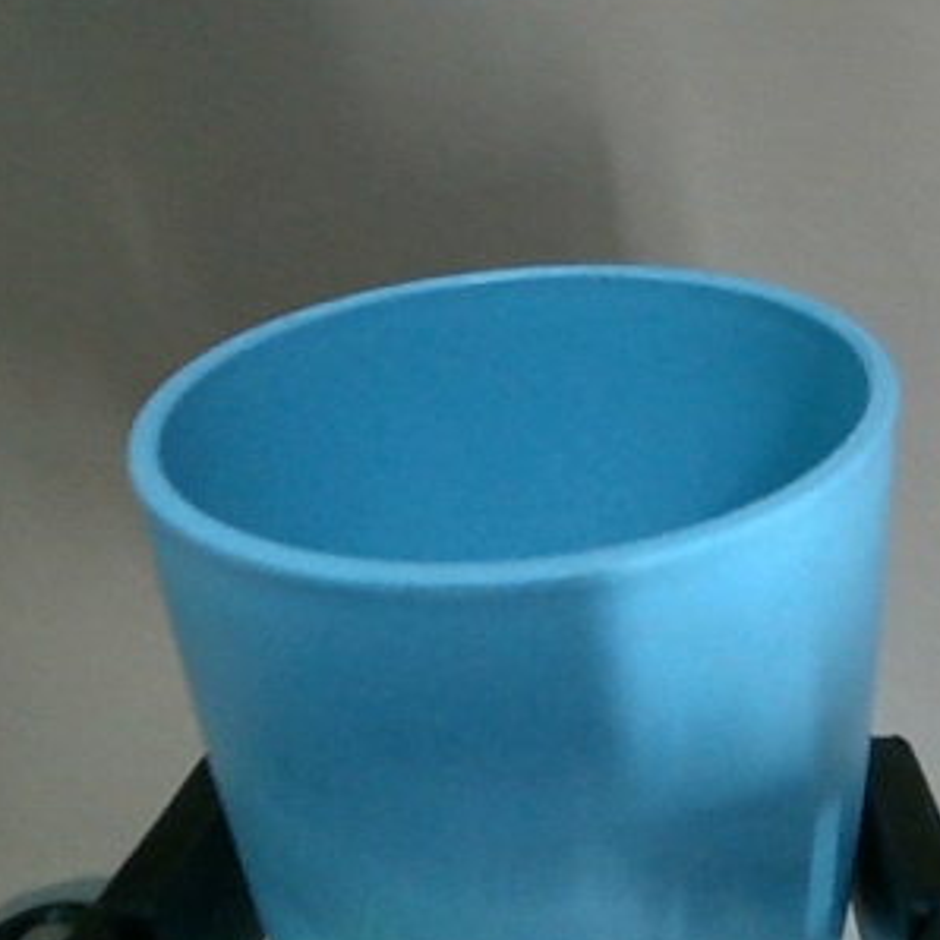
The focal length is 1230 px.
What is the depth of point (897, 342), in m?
0.225
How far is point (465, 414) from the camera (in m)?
0.168
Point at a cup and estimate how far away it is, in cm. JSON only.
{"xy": [499, 809], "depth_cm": 11.2}
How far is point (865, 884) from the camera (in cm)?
14.1
